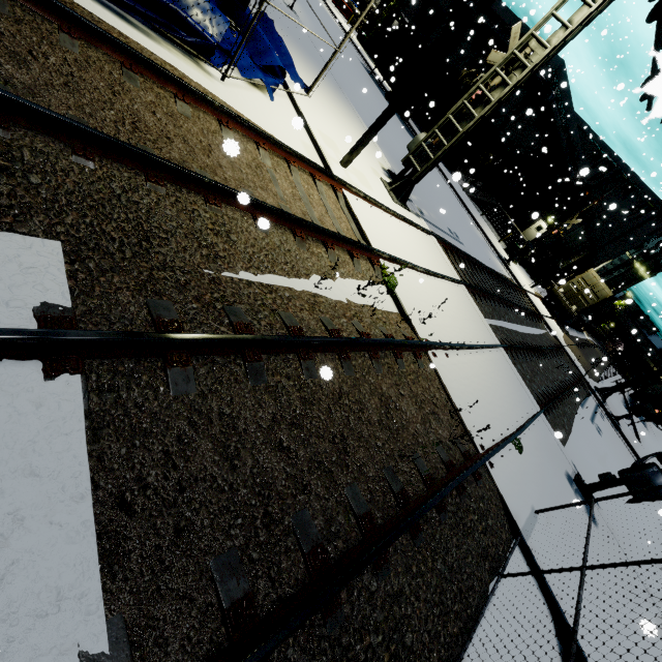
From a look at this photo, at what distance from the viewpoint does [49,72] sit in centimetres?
338

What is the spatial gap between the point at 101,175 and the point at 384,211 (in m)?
7.28

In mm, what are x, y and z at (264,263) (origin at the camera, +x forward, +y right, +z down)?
(4367, -880, -894)

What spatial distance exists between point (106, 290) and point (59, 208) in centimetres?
84

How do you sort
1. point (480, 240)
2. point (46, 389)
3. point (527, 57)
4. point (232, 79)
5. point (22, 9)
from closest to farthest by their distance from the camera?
1. point (46, 389)
2. point (22, 9)
3. point (232, 79)
4. point (527, 57)
5. point (480, 240)

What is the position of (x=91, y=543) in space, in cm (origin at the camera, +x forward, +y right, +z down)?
(180, -130, 116)

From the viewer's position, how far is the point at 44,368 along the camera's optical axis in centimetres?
202

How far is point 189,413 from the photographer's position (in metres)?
2.55

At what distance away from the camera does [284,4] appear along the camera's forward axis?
16.1 meters

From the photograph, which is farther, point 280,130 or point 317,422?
point 280,130

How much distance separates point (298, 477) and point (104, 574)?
1.48m

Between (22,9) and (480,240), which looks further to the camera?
(480,240)

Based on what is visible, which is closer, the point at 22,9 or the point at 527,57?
the point at 22,9

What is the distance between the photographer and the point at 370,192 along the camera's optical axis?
925 cm

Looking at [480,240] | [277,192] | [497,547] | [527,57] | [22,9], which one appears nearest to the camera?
[22,9]

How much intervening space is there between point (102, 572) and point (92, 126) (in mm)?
3958

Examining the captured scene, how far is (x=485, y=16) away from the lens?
28922 millimetres

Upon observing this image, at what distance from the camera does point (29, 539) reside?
166 centimetres

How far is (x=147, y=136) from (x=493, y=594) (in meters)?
7.02

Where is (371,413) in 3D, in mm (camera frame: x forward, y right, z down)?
(4152, 513, 1032)

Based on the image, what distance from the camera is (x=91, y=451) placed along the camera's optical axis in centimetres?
202

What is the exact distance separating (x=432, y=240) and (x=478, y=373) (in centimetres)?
570

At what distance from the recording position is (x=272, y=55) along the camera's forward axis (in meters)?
8.51
